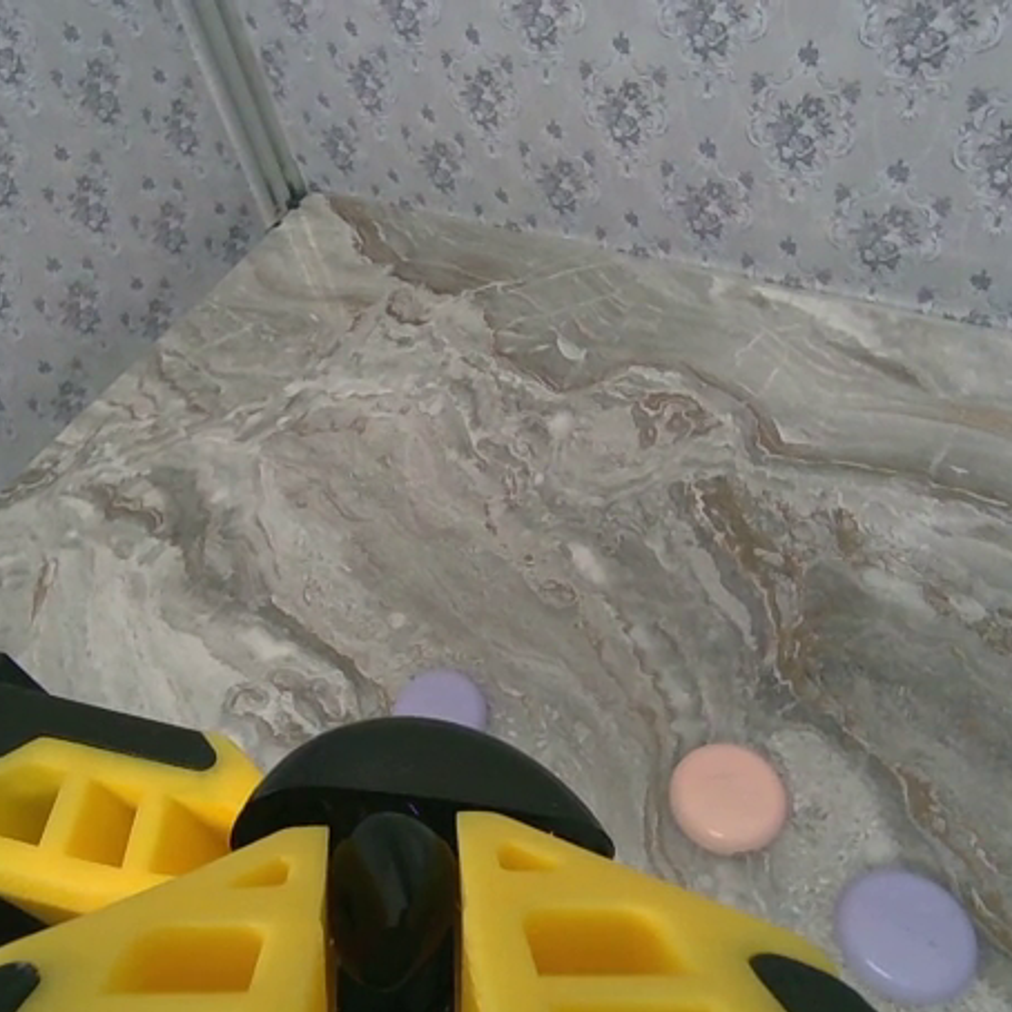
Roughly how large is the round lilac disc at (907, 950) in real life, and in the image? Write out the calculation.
Actual size ≈ 4.8 cm
Edges: (907, 872), (907, 1001)
Size in pixels = 1001 - 872 = 129 px
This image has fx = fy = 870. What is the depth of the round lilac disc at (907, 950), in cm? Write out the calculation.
Depth = focal length · actual size / size in pixels = 870 · 4.8 / 129 = 32.4 cm
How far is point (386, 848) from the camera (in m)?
0.08
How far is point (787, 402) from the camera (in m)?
0.53
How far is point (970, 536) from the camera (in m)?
0.45
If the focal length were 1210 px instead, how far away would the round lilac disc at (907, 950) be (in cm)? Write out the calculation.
Depth = focal length · actual size / size in pixels = 1210 · 4.8 / 129 = 45.0 cm
